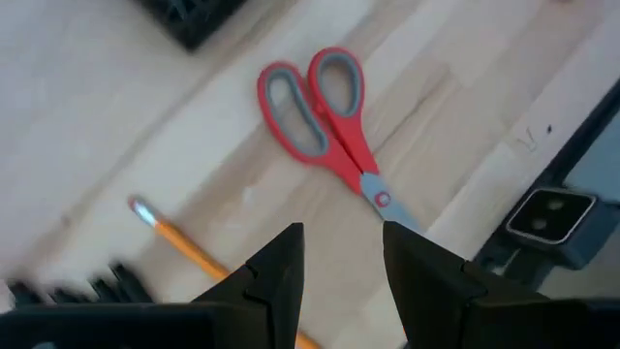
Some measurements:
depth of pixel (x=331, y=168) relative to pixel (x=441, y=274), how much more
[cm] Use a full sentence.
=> Subtracting the depth of pixel (x=441, y=274) from that of pixel (x=331, y=168) gives 13.8 centimetres.
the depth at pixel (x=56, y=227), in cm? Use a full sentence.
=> Pixel (x=56, y=227) is at a depth of 18.4 centimetres.
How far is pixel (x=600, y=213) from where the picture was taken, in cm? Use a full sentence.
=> The distance between the lens and pixel (x=600, y=213) is 19.2 centimetres.
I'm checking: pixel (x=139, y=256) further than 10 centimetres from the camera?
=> yes
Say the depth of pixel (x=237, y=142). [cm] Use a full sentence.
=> The range from the camera to pixel (x=237, y=142) is 20.2 centimetres.
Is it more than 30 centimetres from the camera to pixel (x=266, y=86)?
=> no
